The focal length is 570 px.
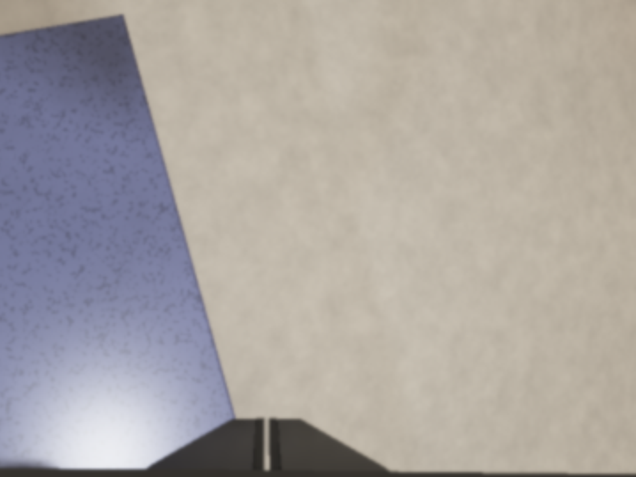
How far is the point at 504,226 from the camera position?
1.572 meters

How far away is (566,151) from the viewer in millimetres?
1655

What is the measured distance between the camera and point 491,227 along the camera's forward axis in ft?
5.099

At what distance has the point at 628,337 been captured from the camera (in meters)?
1.789

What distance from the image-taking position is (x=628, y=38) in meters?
1.741

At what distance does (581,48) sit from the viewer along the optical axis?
1.665 meters

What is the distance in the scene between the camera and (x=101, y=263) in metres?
0.283

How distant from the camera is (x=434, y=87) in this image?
145.6 cm
